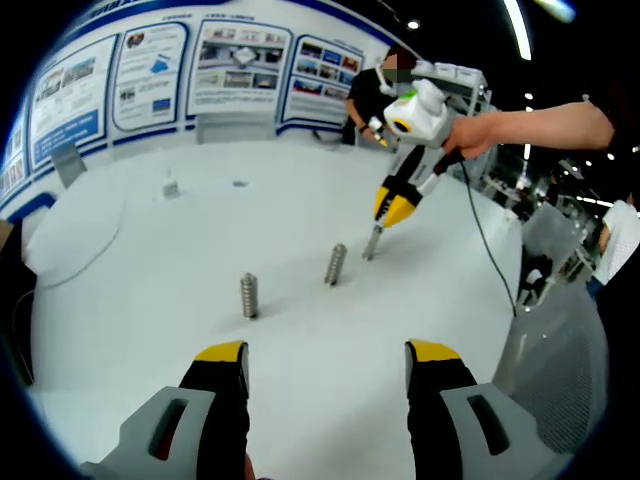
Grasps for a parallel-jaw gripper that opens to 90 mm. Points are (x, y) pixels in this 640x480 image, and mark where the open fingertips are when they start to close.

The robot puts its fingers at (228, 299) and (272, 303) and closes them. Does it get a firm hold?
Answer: Yes

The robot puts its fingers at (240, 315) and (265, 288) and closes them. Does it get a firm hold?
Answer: Yes

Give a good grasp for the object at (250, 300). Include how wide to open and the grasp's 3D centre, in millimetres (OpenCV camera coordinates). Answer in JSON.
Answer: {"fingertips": [[223, 291], [279, 307]], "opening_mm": 58, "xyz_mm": [-70, 52, 189]}

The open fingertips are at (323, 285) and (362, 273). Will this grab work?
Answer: No

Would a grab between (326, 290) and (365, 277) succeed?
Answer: No

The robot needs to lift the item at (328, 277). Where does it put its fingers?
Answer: [[312, 265], [355, 267]]

